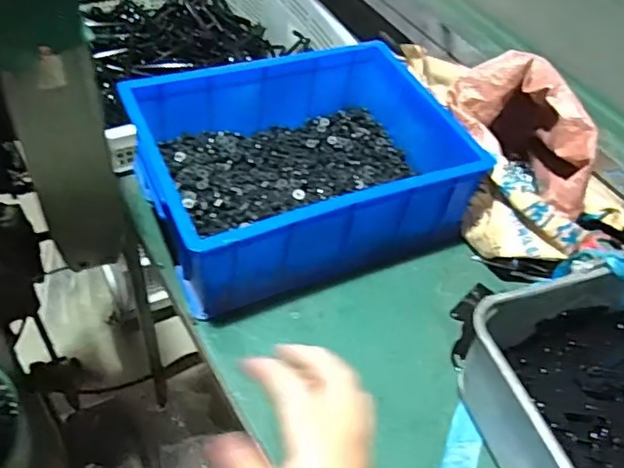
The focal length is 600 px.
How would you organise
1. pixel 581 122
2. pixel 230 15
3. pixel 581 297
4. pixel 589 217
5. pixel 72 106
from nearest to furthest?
pixel 72 106 → pixel 581 297 → pixel 581 122 → pixel 589 217 → pixel 230 15

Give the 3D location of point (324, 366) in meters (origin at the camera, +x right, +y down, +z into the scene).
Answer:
(0.008, 0.084, 0.377)

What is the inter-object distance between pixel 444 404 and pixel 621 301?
24.8 cm

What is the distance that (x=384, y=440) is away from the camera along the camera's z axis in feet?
2.125

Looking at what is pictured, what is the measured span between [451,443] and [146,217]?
47.5 cm

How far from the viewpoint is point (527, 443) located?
55.3 cm

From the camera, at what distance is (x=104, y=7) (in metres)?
1.668

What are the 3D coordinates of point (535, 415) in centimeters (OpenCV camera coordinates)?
(20.0, 16.3, 53.4)

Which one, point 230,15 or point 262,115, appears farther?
point 230,15

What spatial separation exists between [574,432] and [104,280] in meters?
1.157

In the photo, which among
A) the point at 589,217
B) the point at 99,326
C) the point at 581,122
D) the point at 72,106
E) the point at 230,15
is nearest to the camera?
the point at 72,106

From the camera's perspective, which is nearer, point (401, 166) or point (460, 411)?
point (460, 411)

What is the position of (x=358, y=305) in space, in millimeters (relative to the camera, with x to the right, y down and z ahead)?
(59, 91, 758)

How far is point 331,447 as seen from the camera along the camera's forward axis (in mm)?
349

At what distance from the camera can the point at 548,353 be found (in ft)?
2.273

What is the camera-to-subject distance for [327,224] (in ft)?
2.296

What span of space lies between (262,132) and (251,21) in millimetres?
861

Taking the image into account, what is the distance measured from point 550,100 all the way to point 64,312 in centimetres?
118.4

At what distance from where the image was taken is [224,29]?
161.0 centimetres

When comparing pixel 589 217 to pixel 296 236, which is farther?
pixel 589 217

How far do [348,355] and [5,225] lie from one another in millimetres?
519

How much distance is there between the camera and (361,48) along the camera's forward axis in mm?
899

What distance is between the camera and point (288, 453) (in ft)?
1.122
